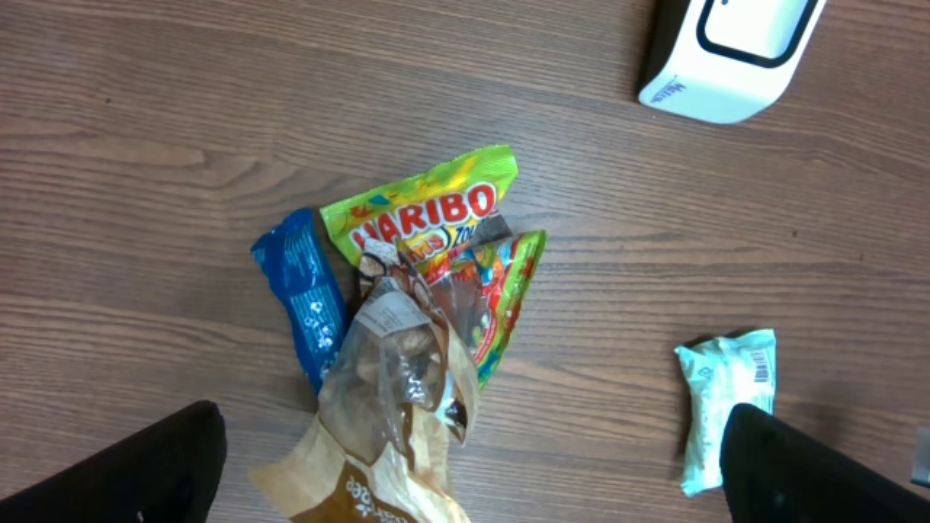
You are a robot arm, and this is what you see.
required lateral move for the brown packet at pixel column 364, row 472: Left.
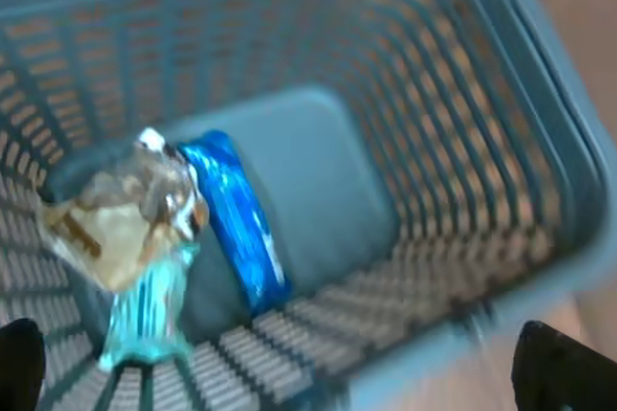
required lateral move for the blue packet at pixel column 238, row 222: Left.
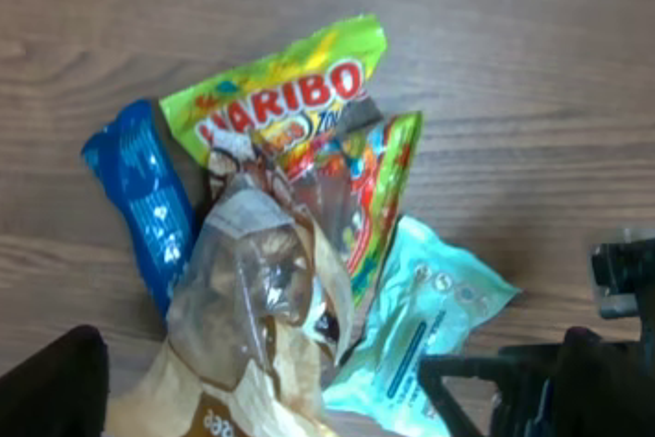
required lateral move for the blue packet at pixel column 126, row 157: Left.
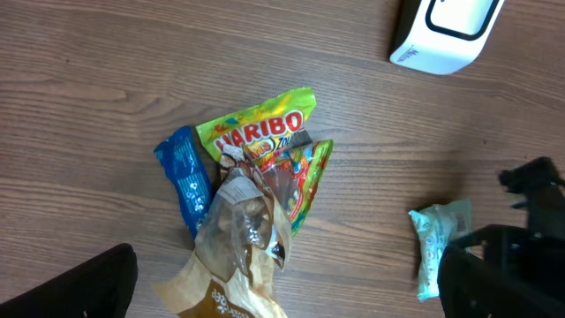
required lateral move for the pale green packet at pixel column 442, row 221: Right.
